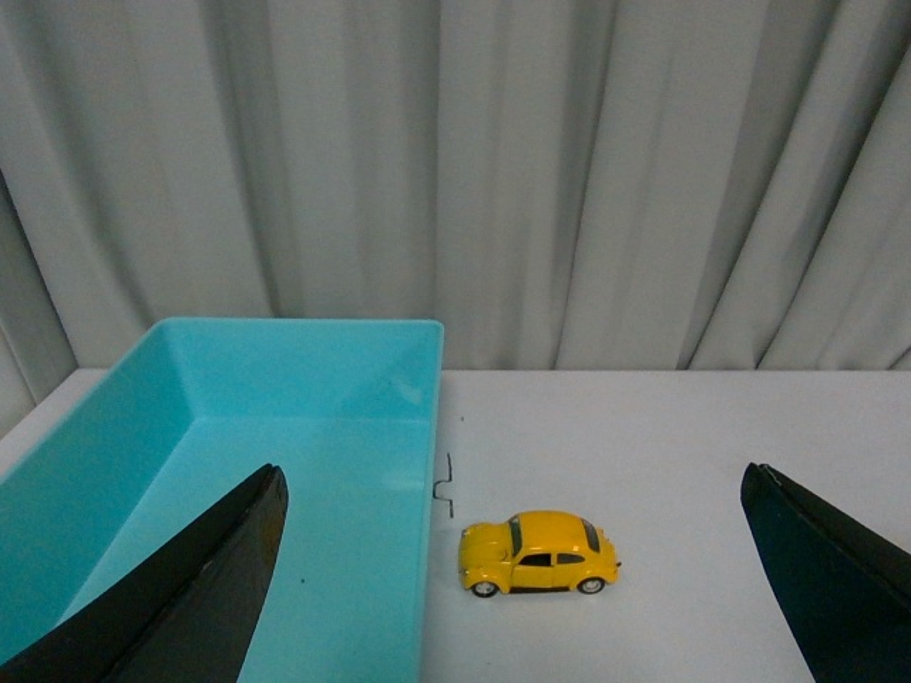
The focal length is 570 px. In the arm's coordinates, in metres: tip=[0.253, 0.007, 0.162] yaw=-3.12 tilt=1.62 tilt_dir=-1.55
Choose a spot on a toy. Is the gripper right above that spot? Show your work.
Toy: at (540, 552)
Spot straight below the gripper: below the picture
Gap right in the picture: about 0.050 m
Gap up in the picture: about 0.177 m
Picture right, in the arm's axes = (cos(yaw), sin(yaw)) = (cos(-3.12), sin(-3.12)) = (-1.000, -0.022)
Picture up, in the arm's axes = (-sin(yaw), cos(yaw)) = (0.022, -1.000)
Move = gap right * picture right + gap up * picture up = 0.050 * (-1.000, -0.022) + 0.177 * (0.022, -1.000) = (-0.046, -0.178) m
Target = tip + move = (0.253, 0.007) + (-0.046, -0.178) = (0.207, -0.171) m
Distance to move = sqrt((-0.046)^2 + (-0.178)^2) = 0.184 m
Lined up (within 0.02 m)? 0.184 >= 0.02, so no
